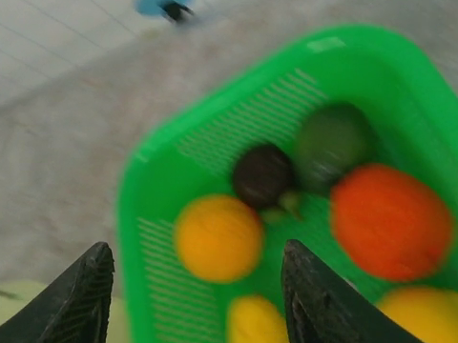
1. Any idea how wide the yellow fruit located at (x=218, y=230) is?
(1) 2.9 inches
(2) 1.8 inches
(1) 2.9 inches
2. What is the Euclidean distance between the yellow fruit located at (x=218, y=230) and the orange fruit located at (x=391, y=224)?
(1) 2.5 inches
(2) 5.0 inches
(2) 5.0 inches
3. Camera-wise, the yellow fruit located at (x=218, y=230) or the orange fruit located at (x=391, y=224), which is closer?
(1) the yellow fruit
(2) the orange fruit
(2) the orange fruit
